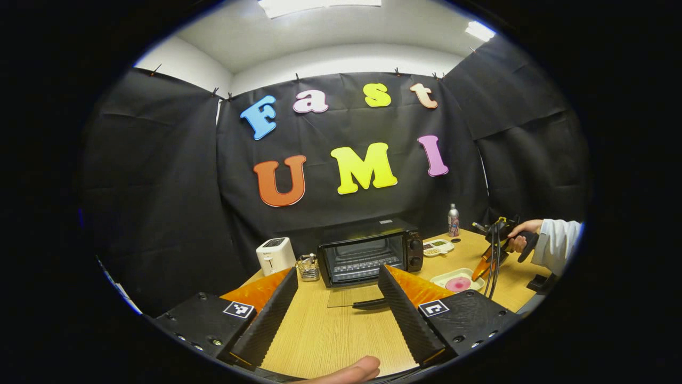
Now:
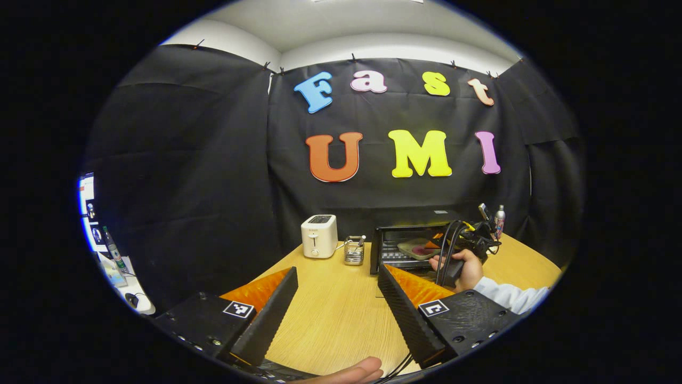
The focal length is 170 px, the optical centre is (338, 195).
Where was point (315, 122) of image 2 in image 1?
[261, 149]
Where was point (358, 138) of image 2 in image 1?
[302, 161]
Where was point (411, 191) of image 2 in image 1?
[358, 205]
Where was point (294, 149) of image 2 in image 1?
[244, 177]
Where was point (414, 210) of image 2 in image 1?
[365, 222]
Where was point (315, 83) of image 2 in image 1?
[260, 108]
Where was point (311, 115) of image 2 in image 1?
[257, 142]
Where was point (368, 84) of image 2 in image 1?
[310, 104]
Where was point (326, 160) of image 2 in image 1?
[274, 186]
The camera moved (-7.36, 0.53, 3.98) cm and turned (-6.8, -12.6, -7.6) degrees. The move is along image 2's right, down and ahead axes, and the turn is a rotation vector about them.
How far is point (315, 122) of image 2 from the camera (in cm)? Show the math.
Same point in image 1: (261, 149)
Lens distortion: too large to triangulate
Estimated depth ≈ 91.2 cm
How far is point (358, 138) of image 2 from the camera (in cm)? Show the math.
Same point in image 1: (302, 161)
Lens distortion: too large to triangulate
Estimated depth ≈ 87.2 cm
